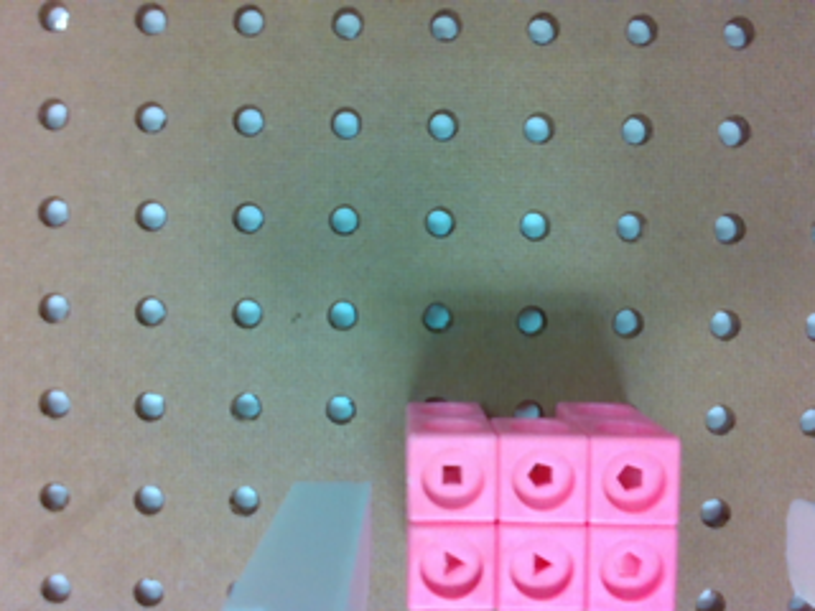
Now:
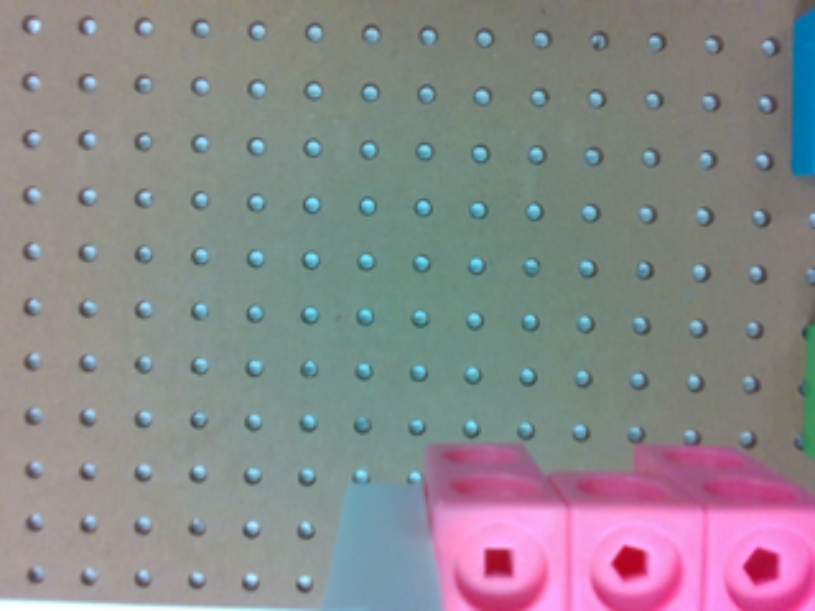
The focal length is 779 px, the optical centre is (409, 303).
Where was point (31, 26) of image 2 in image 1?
out of view
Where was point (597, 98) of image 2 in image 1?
out of view
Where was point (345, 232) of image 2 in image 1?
[306, 169]
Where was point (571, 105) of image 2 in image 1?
out of view
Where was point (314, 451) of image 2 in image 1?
[257, 549]
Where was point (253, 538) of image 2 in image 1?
out of view
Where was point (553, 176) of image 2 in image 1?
[670, 68]
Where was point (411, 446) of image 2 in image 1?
hidden
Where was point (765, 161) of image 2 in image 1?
out of view
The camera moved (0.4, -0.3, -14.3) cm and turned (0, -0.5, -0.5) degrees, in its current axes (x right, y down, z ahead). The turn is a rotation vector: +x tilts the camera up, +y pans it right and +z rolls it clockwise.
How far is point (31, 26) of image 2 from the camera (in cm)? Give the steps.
In image 1: out of view, so can't triangulate
Depth by eye: about 33.4 cm
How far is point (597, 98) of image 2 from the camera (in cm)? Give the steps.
In image 1: out of view, so can't triangulate
Depth by eye: about 33.7 cm
